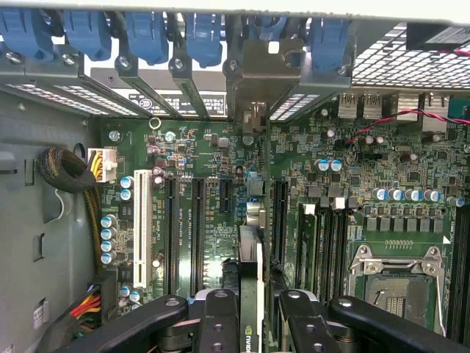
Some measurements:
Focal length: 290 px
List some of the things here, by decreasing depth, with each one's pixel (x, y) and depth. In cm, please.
black pcie slot: [458, 324]; 22.8 cm
black pcie slot: [198, 205]; 21.9 cm
green computer motherboard: [374, 223]; 21.8 cm
black pcie slot: [280, 187]; 21.7 cm
black pcie slot: [172, 191]; 21.7 cm
black pcie slot: [226, 187]; 21.7 cm
blue and silver capacitor: [107, 245]; 21.4 cm
blue and silver capacitor: [106, 258]; 21.4 cm
blue and silver capacitor: [107, 234]; 21.3 cm
blue and silver capacitor: [108, 220]; 21.3 cm
blue and silver capacitor: [127, 194]; 21.2 cm
blue and silver capacitor: [126, 182]; 21.1 cm
white pci slot: [142, 189]; 20.8 cm
white power connector: [108, 168]; 19.9 cm
blue plastic clip: [269, 31]; 10.0 cm
blue plastic clip: [327, 38]; 9.4 cm
blue plastic clip: [203, 31]; 9.3 cm
blue plastic clip: [88, 32]; 9.3 cm
blue plastic clip: [26, 32]; 9.3 cm
blue plastic clip: [146, 31]; 9.2 cm

